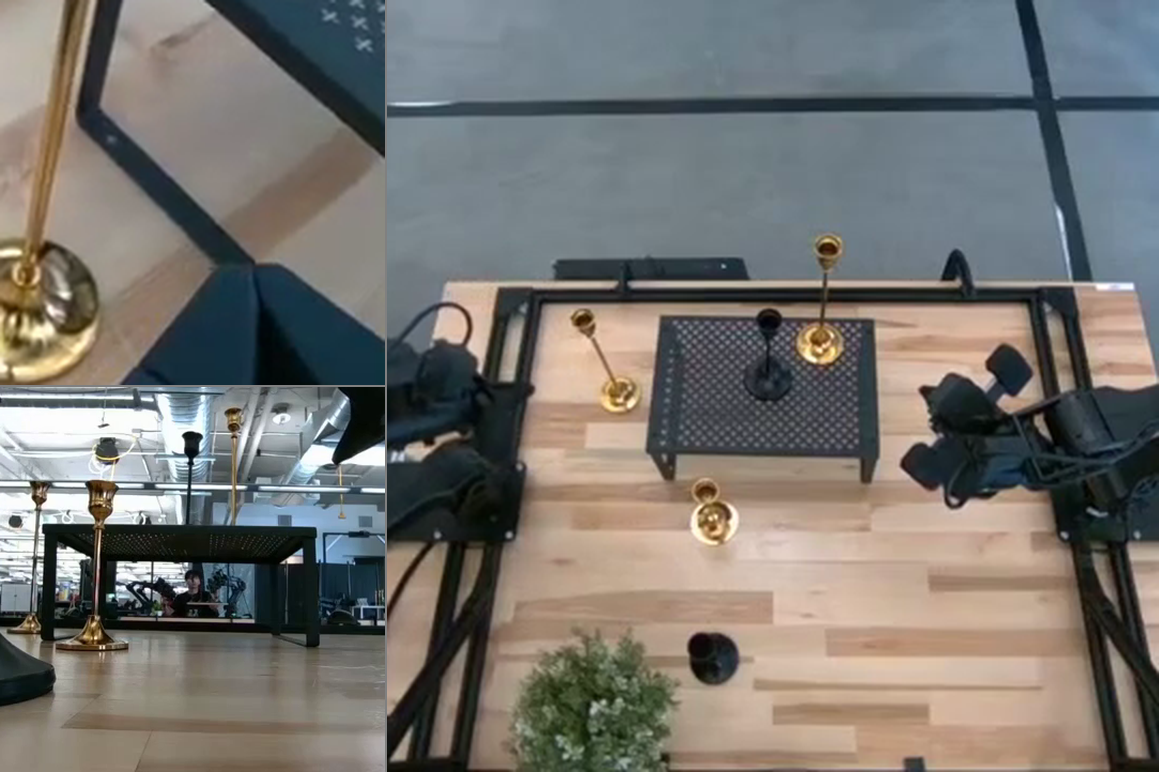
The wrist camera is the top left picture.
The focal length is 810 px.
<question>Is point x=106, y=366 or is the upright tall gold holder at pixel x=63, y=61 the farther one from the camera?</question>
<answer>Point x=106, y=366</answer>
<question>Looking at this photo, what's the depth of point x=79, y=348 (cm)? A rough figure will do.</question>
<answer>34 centimeters</answer>
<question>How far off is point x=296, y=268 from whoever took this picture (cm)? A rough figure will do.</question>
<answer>40 centimeters</answer>
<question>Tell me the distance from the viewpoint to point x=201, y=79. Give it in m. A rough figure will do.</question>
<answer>0.47 meters</answer>
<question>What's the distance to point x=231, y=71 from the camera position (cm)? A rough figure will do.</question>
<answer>48 centimeters</answer>
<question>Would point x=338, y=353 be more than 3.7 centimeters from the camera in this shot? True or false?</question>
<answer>True</answer>
